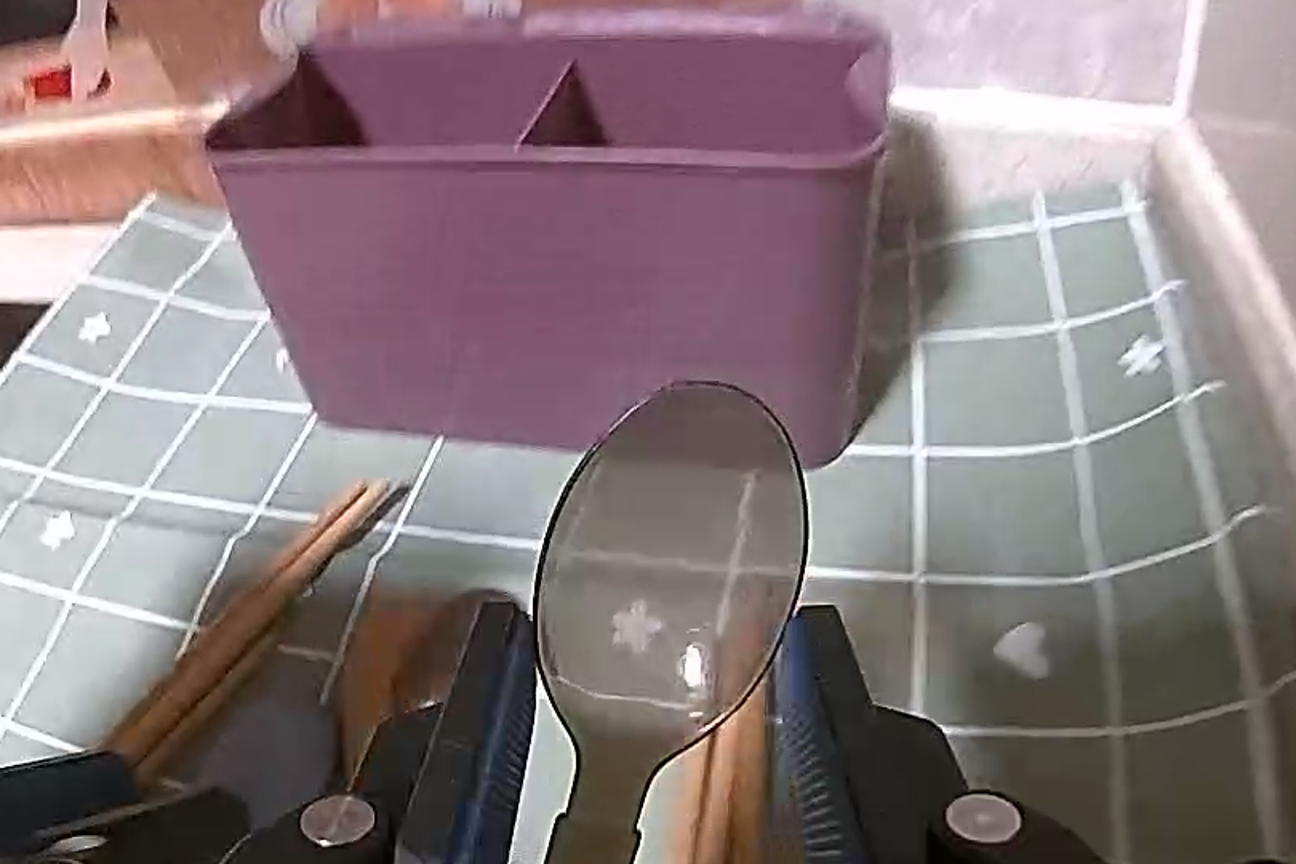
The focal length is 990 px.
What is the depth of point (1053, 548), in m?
0.252
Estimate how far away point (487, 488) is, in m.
0.292
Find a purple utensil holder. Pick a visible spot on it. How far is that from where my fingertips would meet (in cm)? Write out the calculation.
Where the fingertips would meet: pixel (665, 648), depth ~ 12.9 cm
Purple utensil holder: pixel (496, 226), depth ~ 24.9 cm
Ahead = object depth - fingertip depth = 24.9 - 12.9 = 12.0 cm
Right of the fingertips ~ -4.2 cm
Down from the fingertips ~ -7.5 cm
Distance = sqrt(ahead**2 + right**2 + down**2) = sqrt(12.0**2 + (-4.2)**2 + (-7.5)**2) = 14.8 cm
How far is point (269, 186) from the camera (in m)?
0.251
